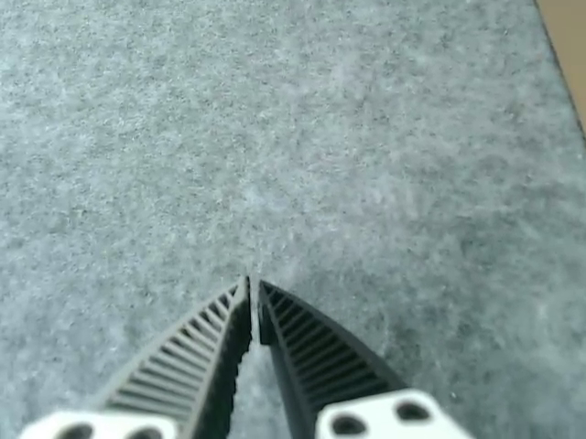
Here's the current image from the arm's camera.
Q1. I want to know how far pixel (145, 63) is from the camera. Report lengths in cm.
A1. approx. 21.4 cm

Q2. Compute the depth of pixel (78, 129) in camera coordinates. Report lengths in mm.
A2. approx. 206 mm

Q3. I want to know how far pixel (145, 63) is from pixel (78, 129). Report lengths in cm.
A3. approx. 4.8 cm

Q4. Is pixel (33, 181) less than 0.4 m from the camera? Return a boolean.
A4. true

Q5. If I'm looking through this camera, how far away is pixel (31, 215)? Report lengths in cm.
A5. approx. 19.4 cm

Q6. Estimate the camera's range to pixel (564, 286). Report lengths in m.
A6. approx. 0.153 m

